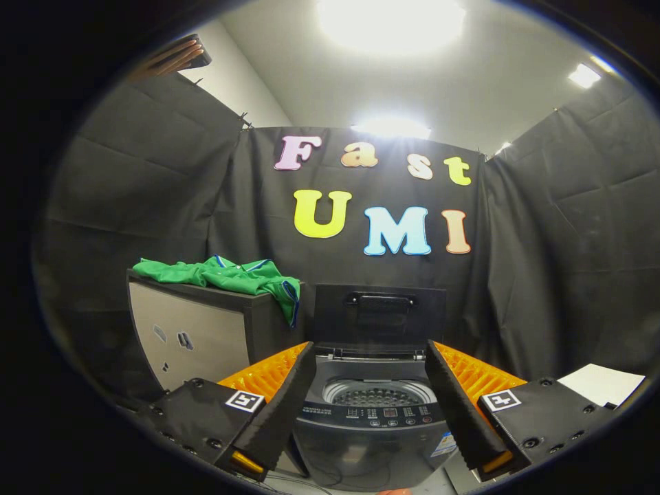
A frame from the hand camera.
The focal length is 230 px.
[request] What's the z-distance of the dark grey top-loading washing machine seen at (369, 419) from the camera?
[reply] ~27.4 cm
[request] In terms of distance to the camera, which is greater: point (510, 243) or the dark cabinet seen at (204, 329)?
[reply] point (510, 243)
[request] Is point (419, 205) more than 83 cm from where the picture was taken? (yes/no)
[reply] yes
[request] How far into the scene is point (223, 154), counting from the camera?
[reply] ~120.8 cm
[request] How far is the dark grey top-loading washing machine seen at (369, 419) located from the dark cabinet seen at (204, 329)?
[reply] ~32.9 cm
